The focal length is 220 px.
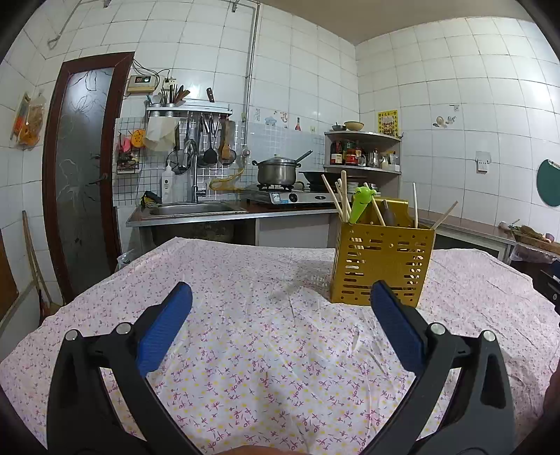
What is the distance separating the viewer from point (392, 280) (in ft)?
0.96

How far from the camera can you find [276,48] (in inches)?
58.10

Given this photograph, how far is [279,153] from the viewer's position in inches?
67.55

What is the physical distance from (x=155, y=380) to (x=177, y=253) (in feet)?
1.14

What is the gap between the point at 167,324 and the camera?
76 mm

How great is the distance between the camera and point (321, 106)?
184.6cm

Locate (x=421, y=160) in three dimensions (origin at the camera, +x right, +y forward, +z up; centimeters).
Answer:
(129.4, 160.3, 57.5)

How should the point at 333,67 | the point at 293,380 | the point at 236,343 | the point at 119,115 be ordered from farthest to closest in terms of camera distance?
the point at 333,67, the point at 119,115, the point at 236,343, the point at 293,380

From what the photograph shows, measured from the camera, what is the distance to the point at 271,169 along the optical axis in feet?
4.24

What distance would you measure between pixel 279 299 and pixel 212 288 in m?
0.11

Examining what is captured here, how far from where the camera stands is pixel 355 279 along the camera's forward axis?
30.9 centimetres

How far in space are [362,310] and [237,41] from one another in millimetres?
1976

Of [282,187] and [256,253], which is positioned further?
[282,187]

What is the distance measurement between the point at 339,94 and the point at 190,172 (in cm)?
171.2

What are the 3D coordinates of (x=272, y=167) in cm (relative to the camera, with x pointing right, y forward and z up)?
(-4.3, 128.7, 34.6)

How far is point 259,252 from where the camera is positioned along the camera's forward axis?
52.9 centimetres

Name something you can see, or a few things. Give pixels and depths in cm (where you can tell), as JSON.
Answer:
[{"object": "pot", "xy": [277, 172], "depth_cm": 129.3}, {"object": "flowered tablecloth", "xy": [266, 336], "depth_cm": 23.5}, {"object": "green frog-headed utensil", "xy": [362, 205], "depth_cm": 23.2}, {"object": "yellow perforated utensil holder", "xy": [382, 266], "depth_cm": 29.4}, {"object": "brown door", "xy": [84, 168]}, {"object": "steel sink counter", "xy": [196, 214]}]

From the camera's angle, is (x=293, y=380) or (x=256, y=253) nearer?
(x=293, y=380)
